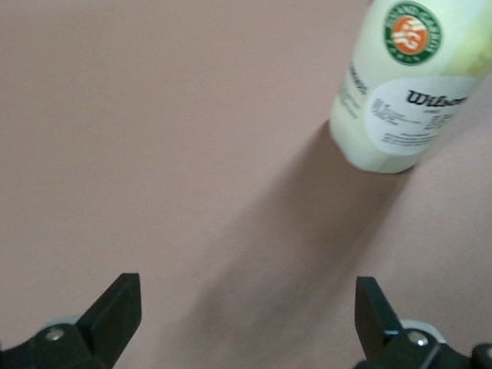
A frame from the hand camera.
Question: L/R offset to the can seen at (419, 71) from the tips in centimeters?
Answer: Around 8.2 cm to the right.

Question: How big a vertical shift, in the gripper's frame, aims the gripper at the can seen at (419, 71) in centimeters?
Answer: 10.3 cm up in the wrist view.

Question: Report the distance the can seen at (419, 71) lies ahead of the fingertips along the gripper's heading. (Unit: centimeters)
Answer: 2.0 cm forward.

